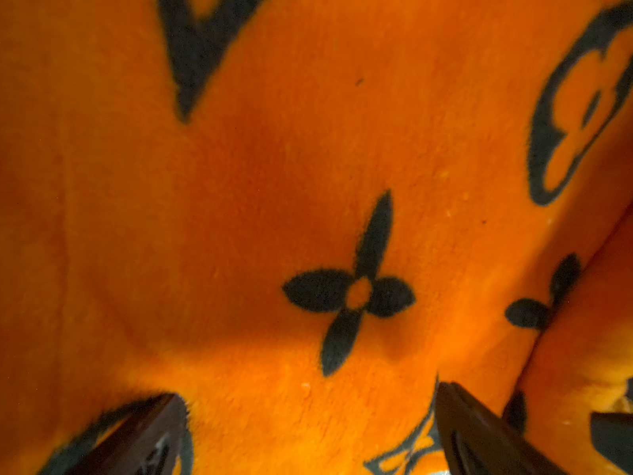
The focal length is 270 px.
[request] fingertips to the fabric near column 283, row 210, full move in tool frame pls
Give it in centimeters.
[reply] 0.9 cm to the left / 6.0 cm up / 1.0 cm forward.
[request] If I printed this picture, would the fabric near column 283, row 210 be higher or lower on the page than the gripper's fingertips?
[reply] Higher.
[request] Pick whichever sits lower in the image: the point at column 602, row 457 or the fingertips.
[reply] The point at column 602, row 457.
